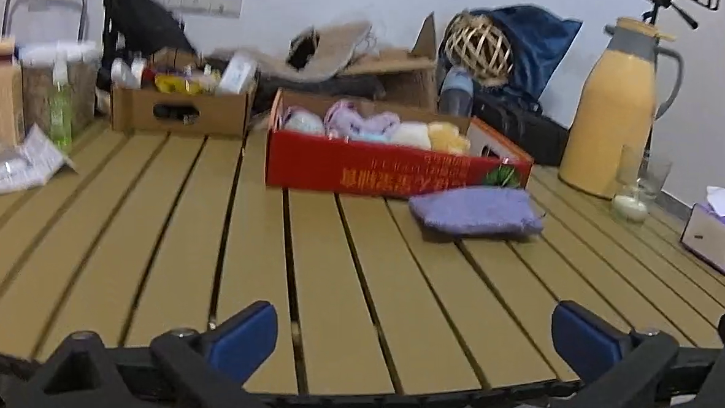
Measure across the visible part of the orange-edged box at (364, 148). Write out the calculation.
True size ≈ 32.2 cm
Edge pixels: (268, 136), (531, 169)
Apparent size = √((531 - 268)² + (169 - 136)²) = 265 px
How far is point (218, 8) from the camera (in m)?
1.081
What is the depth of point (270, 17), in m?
1.134
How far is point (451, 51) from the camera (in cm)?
120.0
